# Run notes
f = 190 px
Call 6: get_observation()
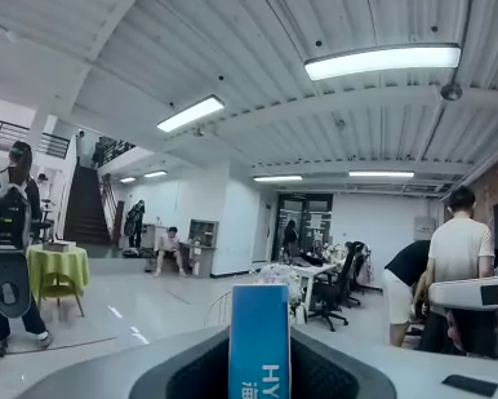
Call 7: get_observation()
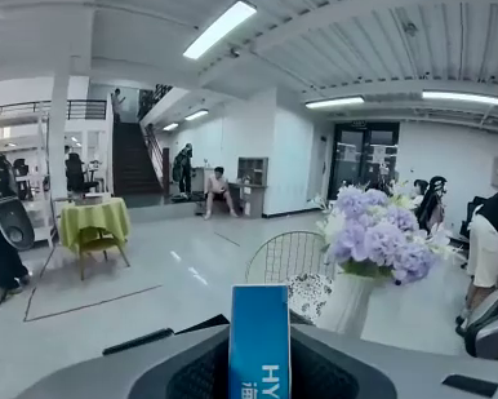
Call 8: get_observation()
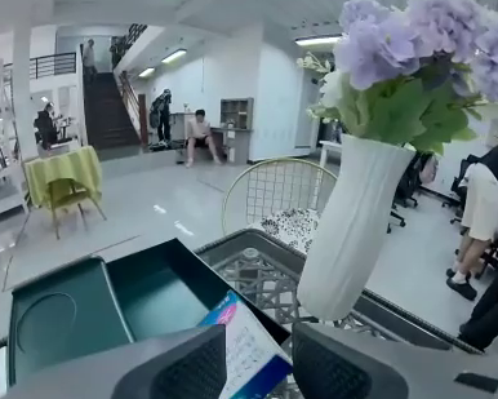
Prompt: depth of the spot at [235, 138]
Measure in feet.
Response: 12.2 feet

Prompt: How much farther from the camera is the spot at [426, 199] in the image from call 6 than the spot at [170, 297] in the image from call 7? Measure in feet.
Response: 8.7 feet

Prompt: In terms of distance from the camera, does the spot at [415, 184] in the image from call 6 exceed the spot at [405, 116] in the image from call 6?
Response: yes

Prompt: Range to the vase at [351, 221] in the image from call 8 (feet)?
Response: 0.6 feet

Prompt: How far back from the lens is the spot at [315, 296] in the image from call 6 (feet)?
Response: 8.0 feet

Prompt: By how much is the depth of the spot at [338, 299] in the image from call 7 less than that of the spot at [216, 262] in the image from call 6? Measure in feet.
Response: 12.9 feet

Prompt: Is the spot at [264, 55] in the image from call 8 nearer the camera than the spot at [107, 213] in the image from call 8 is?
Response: no

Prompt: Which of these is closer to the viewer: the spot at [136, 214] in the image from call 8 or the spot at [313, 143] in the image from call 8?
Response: the spot at [136, 214] in the image from call 8

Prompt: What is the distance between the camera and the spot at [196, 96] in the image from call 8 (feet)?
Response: 14.5 feet

